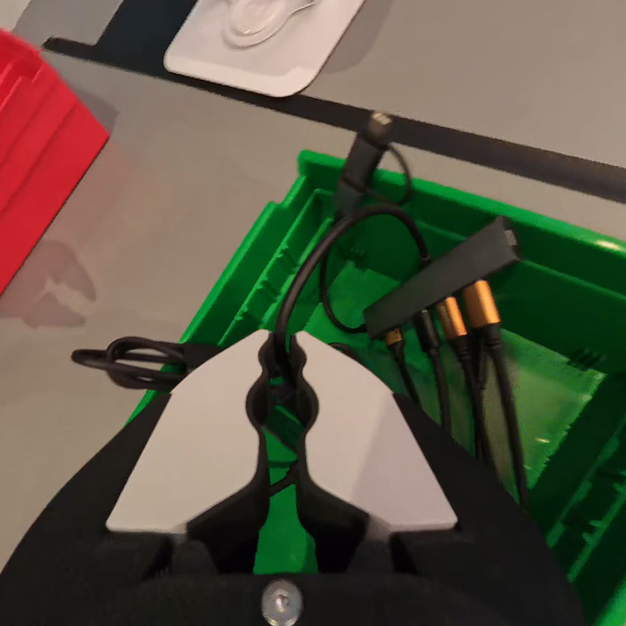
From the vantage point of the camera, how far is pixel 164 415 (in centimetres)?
8.4

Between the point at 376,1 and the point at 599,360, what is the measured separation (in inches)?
14.95

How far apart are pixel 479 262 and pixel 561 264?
3.5 cm

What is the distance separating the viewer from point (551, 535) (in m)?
0.159

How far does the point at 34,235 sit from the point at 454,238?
48.9 centimetres

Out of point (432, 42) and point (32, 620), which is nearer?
point (32, 620)

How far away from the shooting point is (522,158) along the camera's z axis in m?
0.285

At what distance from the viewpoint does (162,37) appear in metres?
0.490

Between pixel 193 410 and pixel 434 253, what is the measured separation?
177 millimetres

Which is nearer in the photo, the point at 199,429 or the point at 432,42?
the point at 199,429

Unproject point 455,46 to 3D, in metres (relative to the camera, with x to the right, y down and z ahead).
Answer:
(0.116, -0.218, 0.337)

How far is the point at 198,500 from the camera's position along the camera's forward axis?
0.063m

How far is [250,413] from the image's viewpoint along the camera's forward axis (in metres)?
0.088

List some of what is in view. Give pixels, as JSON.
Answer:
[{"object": "black cable", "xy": [297, 281]}]

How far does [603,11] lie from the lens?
0.304 metres

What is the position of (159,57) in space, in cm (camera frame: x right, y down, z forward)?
(-19.8, -31.8, 47.9)

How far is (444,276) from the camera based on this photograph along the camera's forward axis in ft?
0.617

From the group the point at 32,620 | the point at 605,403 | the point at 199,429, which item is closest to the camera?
the point at 32,620
